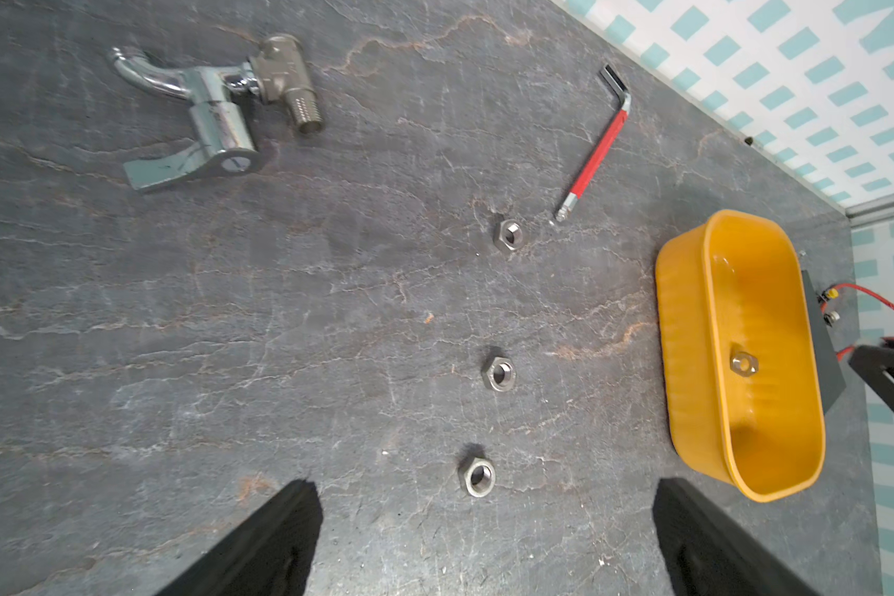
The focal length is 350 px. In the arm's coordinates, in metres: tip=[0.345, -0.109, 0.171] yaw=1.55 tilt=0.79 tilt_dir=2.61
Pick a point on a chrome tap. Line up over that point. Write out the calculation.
Chrome tap: at (207, 117)
Going straight down, the gripper lands at: (375, 431)
Offset right in the picture ≈ -0.105 m
Offset up in the picture ≈ 0.166 m
Picture right, in the arm's axes = (cos(yaw), sin(yaw)) = (cos(1.55), sin(1.55)) = (0.021, 1.000)
Picture up, in the arm's axes = (-sin(yaw), cos(yaw)) = (-1.000, 0.021)
Move = offset right * picture right + offset up * picture up = -0.105 * (0.021, 1.000) + 0.166 * (-1.000, 0.021) = (-0.168, -0.102) m
Target = tip + move = (0.345, -0.109) + (-0.168, -0.102) = (0.177, -0.211) m
Length of the move = sqrt((-0.168)^2 + (-0.102)^2) = 0.197 m
Lined up before the move (within 0.02 m)? 0.197 >= 0.02, so no
